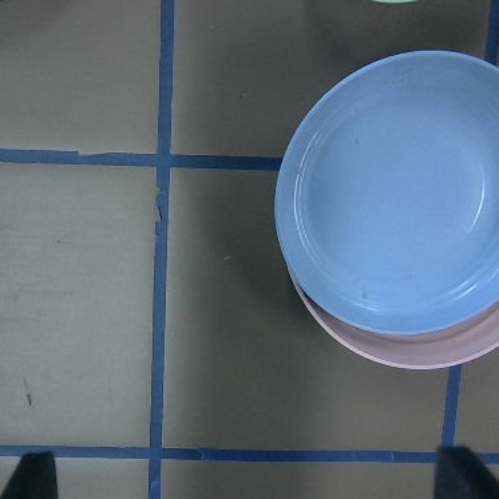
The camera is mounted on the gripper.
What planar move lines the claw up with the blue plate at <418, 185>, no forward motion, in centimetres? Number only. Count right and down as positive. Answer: [16.0, -6.6]
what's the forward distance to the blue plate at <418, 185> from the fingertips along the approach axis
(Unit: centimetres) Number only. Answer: 32.2
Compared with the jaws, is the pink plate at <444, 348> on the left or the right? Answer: right
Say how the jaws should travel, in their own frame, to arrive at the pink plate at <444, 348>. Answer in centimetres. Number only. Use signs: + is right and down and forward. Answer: [18.3, 6.1, 31.6]
